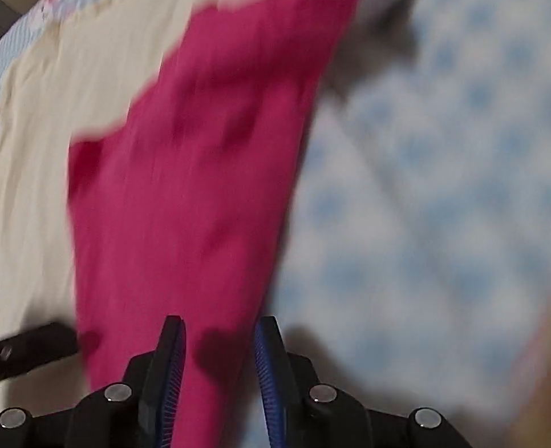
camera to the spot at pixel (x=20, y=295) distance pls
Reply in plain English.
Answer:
Roughly 0.243 m.
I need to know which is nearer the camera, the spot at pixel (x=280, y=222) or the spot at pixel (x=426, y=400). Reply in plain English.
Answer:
The spot at pixel (x=426, y=400) is closer to the camera.
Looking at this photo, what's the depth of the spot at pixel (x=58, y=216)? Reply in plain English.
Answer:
Somewhere near 0.267 m.
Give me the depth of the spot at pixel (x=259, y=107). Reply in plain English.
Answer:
Close to 0.187 m.
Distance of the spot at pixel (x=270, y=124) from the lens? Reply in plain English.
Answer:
Roughly 0.185 m.
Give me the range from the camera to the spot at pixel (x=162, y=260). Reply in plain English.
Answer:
About 0.174 m.
